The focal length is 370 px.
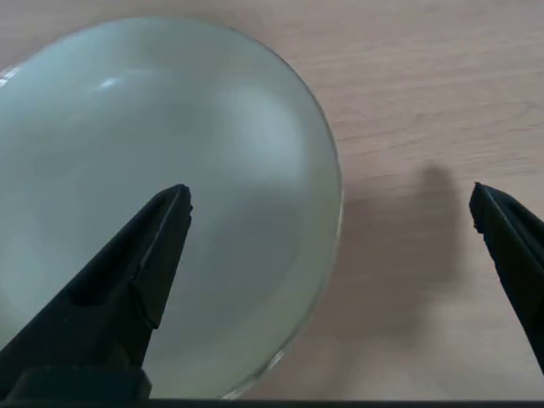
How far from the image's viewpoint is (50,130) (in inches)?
6.56

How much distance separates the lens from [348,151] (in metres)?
0.15

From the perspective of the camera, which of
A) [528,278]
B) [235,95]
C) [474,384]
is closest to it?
[528,278]

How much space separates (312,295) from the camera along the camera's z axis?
12.6 centimetres

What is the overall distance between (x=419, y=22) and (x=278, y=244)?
0.12 m

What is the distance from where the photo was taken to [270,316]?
0.430ft

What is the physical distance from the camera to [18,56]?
19.1cm

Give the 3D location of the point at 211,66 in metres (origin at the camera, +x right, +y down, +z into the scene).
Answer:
(-0.025, -0.057, 0.155)

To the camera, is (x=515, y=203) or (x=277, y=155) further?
(x=277, y=155)

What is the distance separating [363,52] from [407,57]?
0.063ft

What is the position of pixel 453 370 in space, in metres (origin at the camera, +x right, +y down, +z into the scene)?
(0.060, 0.055, 0.117)

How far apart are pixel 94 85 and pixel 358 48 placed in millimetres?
114

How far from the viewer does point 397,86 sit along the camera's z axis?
151 mm

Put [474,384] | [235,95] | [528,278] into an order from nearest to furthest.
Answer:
1. [528,278]
2. [474,384]
3. [235,95]

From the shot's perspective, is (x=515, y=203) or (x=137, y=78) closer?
(x=515, y=203)

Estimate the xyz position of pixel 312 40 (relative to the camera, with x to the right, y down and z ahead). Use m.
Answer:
(0.018, -0.074, 0.165)

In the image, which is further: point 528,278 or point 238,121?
point 238,121

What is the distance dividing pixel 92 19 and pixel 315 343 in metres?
0.18

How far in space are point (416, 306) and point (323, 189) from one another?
54mm

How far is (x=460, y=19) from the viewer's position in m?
0.16

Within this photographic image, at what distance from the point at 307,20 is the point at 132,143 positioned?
95 millimetres

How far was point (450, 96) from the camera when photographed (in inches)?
5.75

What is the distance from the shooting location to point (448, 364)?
118 mm
